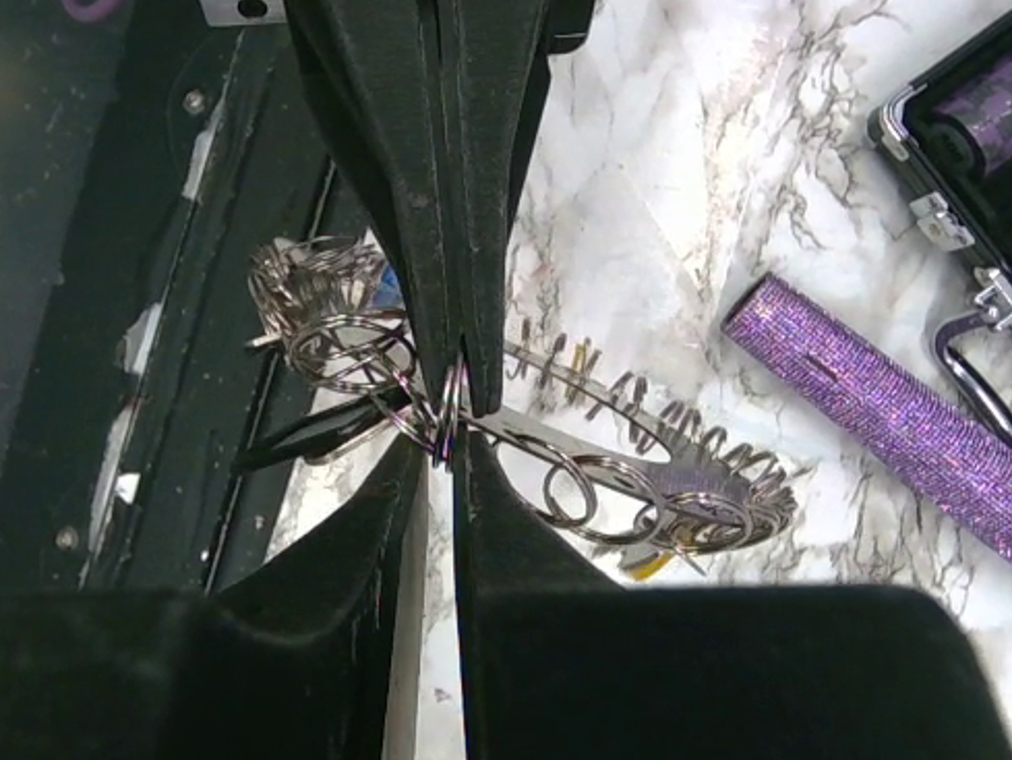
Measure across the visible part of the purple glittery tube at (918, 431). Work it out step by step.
Actual size ≈ 3.7 cm
Edge pixels: (891, 469), (942, 401)
Apparent size = √((942 − 891)² + (469 − 401)²) = 85 px
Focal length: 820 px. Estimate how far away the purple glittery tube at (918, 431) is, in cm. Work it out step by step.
Depth = focal length × actual size / apparent size = 820 × 3.7 / 85 = 35.7 cm
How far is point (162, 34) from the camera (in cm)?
42.7
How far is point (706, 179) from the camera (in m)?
0.401
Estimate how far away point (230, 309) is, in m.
0.426
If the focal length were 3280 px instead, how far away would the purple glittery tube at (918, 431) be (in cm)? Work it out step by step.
Depth = focal length × actual size / apparent size = 3280 × 3.7 / 85 = 142.8 cm
